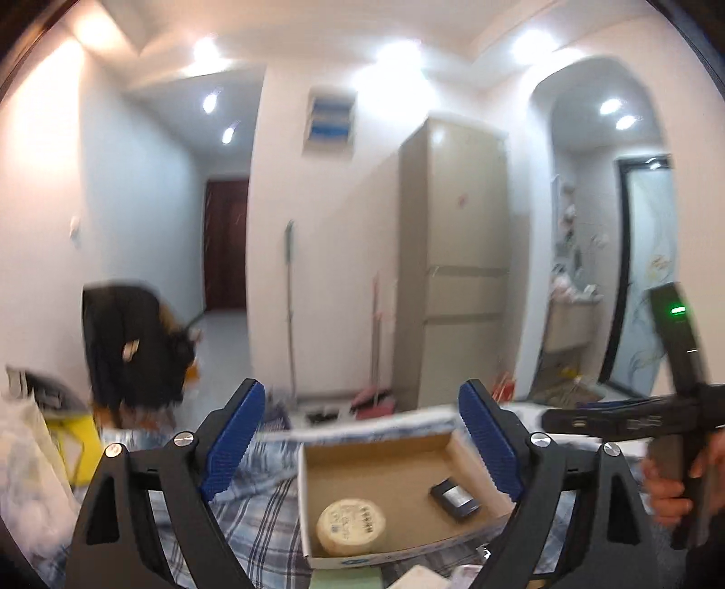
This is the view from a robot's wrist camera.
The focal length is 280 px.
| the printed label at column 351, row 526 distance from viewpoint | 0.22 metres |
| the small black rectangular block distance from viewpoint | 0.28 metres |
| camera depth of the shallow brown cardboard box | 0.38 metres |
